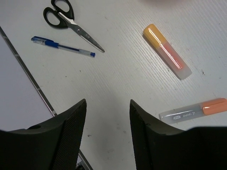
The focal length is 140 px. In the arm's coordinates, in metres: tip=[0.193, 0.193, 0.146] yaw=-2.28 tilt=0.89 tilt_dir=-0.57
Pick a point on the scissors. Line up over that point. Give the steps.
Scissors: at (67, 19)
Spot straight below the gripper: (121, 94)
Gap right in the image ≈ -0.115 m
Gap up in the image ≈ 0.156 m
Image right, in the arm's axes = (cos(yaw), sin(yaw)) = (cos(-2.28), sin(-2.28)) = (-0.651, -0.759)
Image up, in the arm's axes = (-sin(yaw), cos(yaw)) = (0.759, -0.651)
Move = gap right · image right + gap up · image up = -0.115 · (-0.651, -0.759) + 0.156 · (0.759, -0.651) = (0.193, -0.014) m
Goal = tip + move = (0.193, 0.193) + (0.193, -0.014) = (0.386, 0.179) m
Distance to move = √(0.193² + (-0.014)²) = 0.194 m
Already lined up (within 0.02 m)? 0.194 ≥ 0.02, so no
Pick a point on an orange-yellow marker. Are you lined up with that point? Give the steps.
Orange-yellow marker: at (167, 51)
Spot straight below the gripper: (121, 94)
Gap right in the image ≈ 0.084 m
Gap up in the image ≈ 0.080 m
Image right, in the arm's axes = (cos(yaw), sin(yaw)) = (cos(-2.28), sin(-2.28)) = (-0.651, -0.759)
Image up, in the arm's axes = (-sin(yaw), cos(yaw)) = (0.759, -0.651)
Move = gap right · image right + gap up · image up = 0.084 · (-0.651, -0.759) + 0.080 · (0.759, -0.651) = (0.006, -0.116) m
Goal = tip + move = (0.193, 0.193) + (0.006, -0.116) = (0.199, 0.077) m
Distance to move = √(0.006² + (-0.116)²) = 0.116 m
Lined up (within 0.02 m)? 0.116 ≥ 0.02, so no
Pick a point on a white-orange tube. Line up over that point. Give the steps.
White-orange tube: at (193, 111)
Spot straight below the gripper: (121, 94)
Gap right in the image ≈ 0.132 m
Gap up in the image ≈ -0.028 m
Image right, in the arm's axes = (cos(yaw), sin(yaw)) = (cos(-2.28), sin(-2.28)) = (-0.651, -0.759)
Image up, in the arm's axes = (-sin(yaw), cos(yaw)) = (0.759, -0.651)
Move = gap right · image right + gap up · image up = 0.132 · (-0.651, -0.759) + (-0.028) · (0.759, -0.651) = (-0.107, -0.082) m
Goal = tip + move = (0.193, 0.193) + (-0.107, -0.082) = (0.086, 0.111) m
Distance to move = √((-0.107)² + (-0.082)²) = 0.135 m
Already lined up (within 0.02 m)? 0.135 ≥ 0.02, so no
